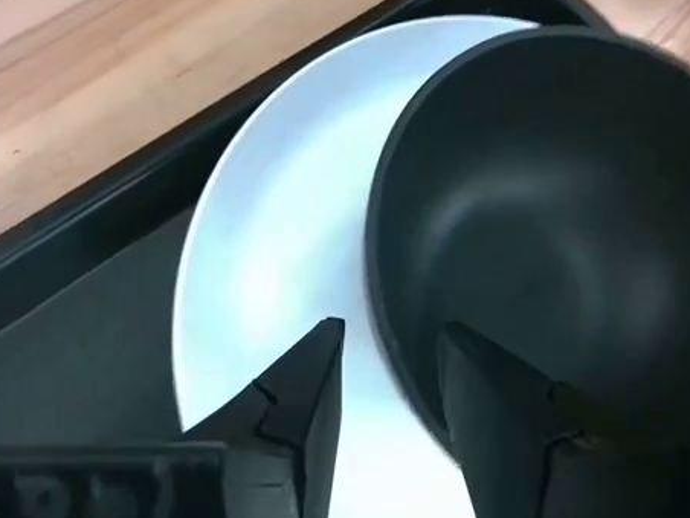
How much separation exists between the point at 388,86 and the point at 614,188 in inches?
3.83

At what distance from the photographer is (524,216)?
0.194m

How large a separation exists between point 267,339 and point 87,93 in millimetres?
126

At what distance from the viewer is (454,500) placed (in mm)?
190

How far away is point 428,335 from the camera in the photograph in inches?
6.87

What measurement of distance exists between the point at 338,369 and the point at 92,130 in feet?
0.546

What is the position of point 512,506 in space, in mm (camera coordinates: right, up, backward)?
(24, -35, -69)

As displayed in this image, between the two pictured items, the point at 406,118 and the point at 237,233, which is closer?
the point at 406,118

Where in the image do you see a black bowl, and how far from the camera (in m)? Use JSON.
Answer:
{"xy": [602, 219], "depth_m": 0.189}

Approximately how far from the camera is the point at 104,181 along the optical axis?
0.578 ft

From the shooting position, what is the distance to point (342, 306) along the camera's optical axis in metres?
0.200

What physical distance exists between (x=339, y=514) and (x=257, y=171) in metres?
0.130

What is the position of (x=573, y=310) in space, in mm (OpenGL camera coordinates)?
(89, -20, -192)

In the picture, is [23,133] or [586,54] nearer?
[586,54]

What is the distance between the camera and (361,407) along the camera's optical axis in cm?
19.2

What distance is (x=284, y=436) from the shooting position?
6.1 centimetres

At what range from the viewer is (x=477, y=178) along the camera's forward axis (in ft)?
0.617
